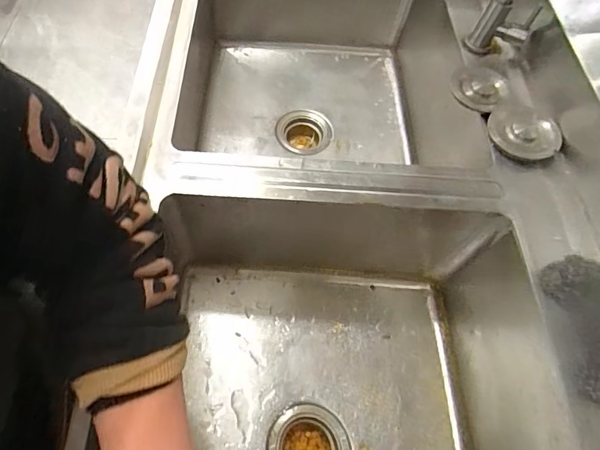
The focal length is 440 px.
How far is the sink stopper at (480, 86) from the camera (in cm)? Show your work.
Edges: (452, 90), (508, 90)
True size ≈ 7.7 cm
Size in the image = 508 - 452 = 56 px
Depth = focal length × true size / size in the image = 440 × 7.7 / 56 = 60.5 cm
